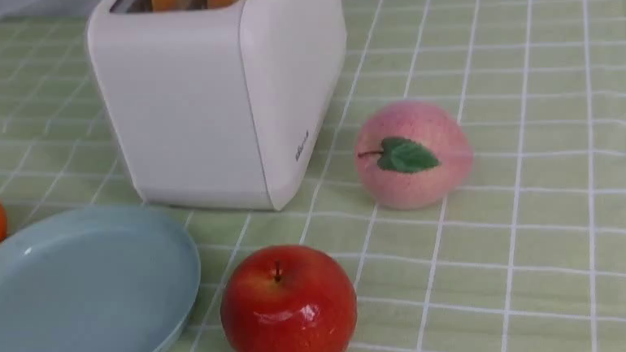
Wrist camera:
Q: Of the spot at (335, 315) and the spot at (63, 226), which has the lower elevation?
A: The spot at (63, 226).
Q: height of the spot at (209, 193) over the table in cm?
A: 3.6 cm.
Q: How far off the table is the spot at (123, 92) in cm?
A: 12.2 cm.
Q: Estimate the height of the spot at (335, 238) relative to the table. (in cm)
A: 0.0 cm.
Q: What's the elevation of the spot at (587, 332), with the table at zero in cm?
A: 0.0 cm.
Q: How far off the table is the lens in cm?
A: 36.5 cm.
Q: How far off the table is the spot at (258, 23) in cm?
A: 15.6 cm.
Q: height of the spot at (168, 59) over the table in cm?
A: 14.5 cm.
